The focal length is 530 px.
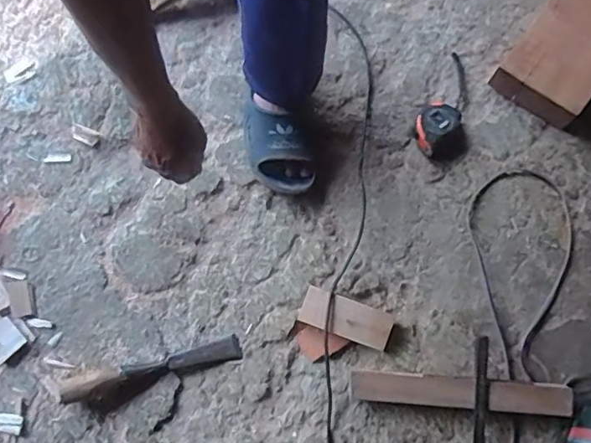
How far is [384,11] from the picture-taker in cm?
102.3

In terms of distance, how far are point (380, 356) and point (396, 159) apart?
0.346 m

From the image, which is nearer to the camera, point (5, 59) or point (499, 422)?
point (499, 422)

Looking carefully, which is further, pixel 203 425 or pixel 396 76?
pixel 396 76

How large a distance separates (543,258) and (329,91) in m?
0.464

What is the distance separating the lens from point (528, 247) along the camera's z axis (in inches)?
35.18

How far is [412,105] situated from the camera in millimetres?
984

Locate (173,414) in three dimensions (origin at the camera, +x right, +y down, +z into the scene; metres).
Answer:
(-0.196, 0.311, 0.826)

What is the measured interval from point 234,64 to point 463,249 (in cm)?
51.8

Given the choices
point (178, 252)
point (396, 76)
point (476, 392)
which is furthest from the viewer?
point (396, 76)

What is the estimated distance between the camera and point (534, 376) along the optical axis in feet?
2.716

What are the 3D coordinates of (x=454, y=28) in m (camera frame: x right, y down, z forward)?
(0.290, -0.350, 1.020)

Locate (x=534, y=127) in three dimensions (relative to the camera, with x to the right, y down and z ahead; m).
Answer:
(0.416, -0.160, 0.963)

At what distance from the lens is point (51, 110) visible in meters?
0.954

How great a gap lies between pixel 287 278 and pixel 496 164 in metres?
0.411

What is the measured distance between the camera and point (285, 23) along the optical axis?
701 mm

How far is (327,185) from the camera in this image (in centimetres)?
94.2

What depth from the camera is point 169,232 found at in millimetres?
905

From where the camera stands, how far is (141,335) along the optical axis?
0.855 metres

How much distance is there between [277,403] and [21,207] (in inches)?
21.56

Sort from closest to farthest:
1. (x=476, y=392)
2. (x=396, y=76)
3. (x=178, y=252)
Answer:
1. (x=476, y=392)
2. (x=178, y=252)
3. (x=396, y=76)

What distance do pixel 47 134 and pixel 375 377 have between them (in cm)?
69.8

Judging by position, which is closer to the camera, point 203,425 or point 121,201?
point 203,425
